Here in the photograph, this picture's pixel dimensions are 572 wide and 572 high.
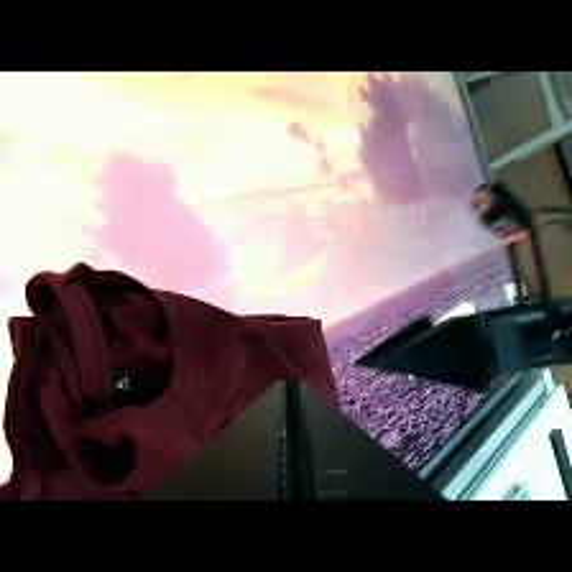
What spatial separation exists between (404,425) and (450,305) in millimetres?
248

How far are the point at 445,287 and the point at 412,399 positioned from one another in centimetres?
22.2

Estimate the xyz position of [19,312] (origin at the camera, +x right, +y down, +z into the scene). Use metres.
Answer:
(-0.172, 0.012, 0.427)

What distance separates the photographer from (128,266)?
0.507 metres

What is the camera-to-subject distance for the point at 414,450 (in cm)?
73.6

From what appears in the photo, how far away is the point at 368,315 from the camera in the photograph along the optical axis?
747 mm

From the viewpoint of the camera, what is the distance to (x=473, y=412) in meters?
0.870

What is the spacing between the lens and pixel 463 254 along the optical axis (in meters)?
0.992

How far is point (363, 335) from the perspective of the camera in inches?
28.58

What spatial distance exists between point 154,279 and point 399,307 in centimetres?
38.9

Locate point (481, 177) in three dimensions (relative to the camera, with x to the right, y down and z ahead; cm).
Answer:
(39.9, -22.0, 113.9)

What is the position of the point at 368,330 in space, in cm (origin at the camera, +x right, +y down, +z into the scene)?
(12.3, 4.2, 73.7)

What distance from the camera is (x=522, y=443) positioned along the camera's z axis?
95.8 centimetres

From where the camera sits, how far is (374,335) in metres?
0.740

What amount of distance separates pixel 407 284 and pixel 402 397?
6.50 inches

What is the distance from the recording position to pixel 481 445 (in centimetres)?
85.9
